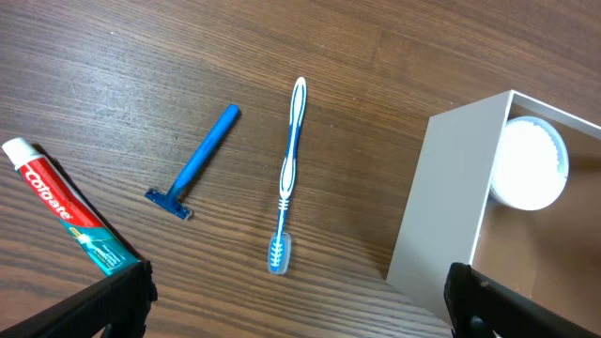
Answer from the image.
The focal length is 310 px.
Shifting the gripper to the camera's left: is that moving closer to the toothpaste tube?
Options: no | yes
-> yes
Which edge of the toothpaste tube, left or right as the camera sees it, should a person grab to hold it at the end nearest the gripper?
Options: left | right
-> right
